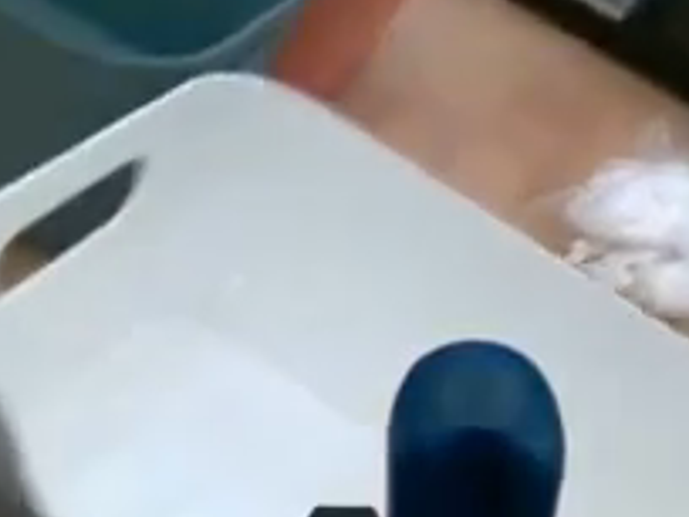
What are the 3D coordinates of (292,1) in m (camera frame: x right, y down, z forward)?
(-0.016, -0.077, 0.336)

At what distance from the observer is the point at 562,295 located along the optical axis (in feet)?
0.915

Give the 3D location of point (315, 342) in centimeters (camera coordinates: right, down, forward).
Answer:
(-0.8, 2.5, 31.5)

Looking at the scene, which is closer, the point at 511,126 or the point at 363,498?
the point at 363,498

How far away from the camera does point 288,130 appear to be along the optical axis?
0.287m

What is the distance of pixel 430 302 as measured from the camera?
0.966 ft

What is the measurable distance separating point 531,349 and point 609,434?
0.031 metres

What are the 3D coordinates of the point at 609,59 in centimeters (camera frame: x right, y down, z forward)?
(15.0, -11.2, 63.2)

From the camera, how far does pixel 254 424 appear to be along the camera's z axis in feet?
1.003

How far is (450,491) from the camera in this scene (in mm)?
62

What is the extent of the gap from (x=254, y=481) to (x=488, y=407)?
0.236 metres

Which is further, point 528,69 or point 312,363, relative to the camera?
point 528,69

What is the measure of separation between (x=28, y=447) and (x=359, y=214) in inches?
4.10

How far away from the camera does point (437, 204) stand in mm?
282

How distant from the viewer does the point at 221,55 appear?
29.2 centimetres

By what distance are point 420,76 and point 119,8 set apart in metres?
0.160

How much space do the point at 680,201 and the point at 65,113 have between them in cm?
26.3

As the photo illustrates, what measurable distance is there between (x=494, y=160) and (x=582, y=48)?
17.1cm

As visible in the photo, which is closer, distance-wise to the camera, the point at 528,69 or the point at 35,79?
the point at 35,79

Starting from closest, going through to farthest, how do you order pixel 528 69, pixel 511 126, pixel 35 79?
pixel 35 79 < pixel 511 126 < pixel 528 69

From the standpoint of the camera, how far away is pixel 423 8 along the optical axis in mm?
582

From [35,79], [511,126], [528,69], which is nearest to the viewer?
[35,79]

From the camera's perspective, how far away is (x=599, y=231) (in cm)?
44.7
